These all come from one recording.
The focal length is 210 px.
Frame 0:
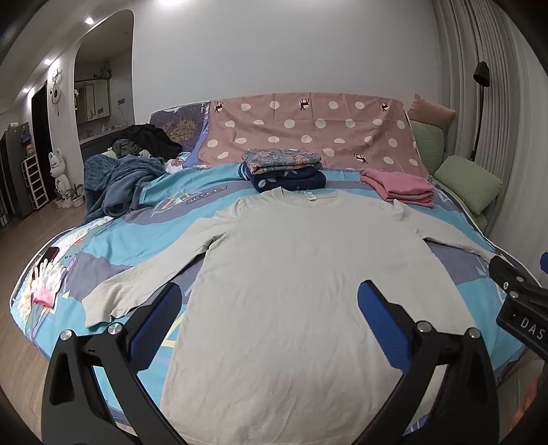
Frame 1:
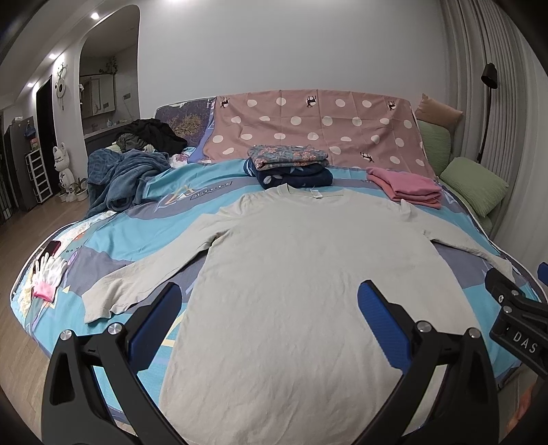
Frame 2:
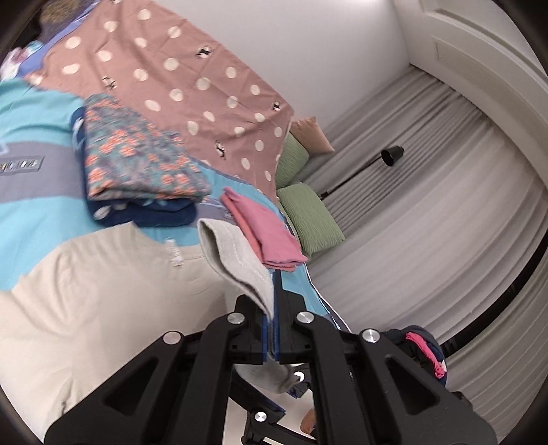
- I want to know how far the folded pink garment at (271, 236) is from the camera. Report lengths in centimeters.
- The folded pink garment at (271, 236) sits 55.3 centimetres from the camera.
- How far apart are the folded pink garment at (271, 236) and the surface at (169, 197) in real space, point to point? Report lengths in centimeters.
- Straight-line distance, the folded pink garment at (271, 236) to the surface at (169, 197): 31.3 centimetres.
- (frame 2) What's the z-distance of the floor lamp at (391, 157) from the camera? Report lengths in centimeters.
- The floor lamp at (391, 157) is at a depth of 120.4 centimetres.
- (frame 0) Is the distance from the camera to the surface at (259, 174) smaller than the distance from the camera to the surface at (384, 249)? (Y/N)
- N.
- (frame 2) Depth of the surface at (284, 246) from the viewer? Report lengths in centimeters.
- The picture puts the surface at (284, 246) at a depth of 58.1 centimetres.
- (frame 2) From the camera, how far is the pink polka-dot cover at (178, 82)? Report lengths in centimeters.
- The distance between the camera and the pink polka-dot cover at (178, 82) comes out to 72.9 centimetres.
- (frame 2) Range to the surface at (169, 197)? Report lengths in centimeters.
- The scene depth at the surface at (169, 197) is 29.1 centimetres.
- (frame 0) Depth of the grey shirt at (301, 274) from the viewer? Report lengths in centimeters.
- The range from the camera to the grey shirt at (301, 274) is 32.0 centimetres.
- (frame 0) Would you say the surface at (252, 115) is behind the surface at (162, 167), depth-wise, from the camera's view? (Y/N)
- Y.
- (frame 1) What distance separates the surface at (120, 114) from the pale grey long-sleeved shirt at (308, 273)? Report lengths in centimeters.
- The surface at (120, 114) and the pale grey long-sleeved shirt at (308, 273) sit about 409.9 centimetres from each other.
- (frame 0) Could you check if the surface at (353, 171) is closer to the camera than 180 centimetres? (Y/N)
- Y.
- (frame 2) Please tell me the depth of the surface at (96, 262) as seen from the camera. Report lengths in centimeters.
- The surface at (96, 262) appears at a camera distance of 19.2 centimetres.
